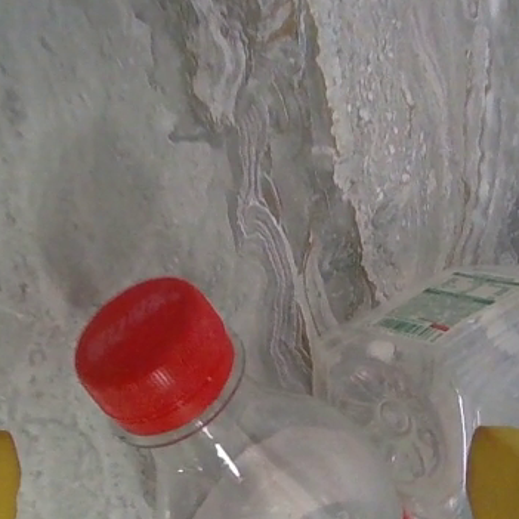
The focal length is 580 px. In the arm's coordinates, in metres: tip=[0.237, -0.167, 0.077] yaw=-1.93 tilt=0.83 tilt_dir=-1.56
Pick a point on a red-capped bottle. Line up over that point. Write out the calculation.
Red-capped bottle: pixel (161, 379)
Spot straight below the gripper: (161, 417)
Gap right in the picture ~ 0.000 m
Gap up in the picture ~ 0.009 m
Picture right, in the arm's axes = (cos(yaw), sin(yaw)) = (cos(-1.93), sin(-1.93)) = (-0.352, -0.936)
Picture up, in the arm's axes = (-sin(yaw), cos(yaw)) = (0.936, -0.352)
Move = gap right * picture right + gap up * picture up = 0.000 * (-0.352, -0.936) + 0.009 * (0.936, -0.352) = (0.008, -0.003) m
Goal = tip + move = (0.237, -0.167) + (0.008, -0.003) = (0.245, -0.170) m
Length of the move = sqrt(0.008**2 + (-0.003)**2) = 0.009 m
Lined up to begin with (within 0.02 m)? 0.009 < 0.02, so yes
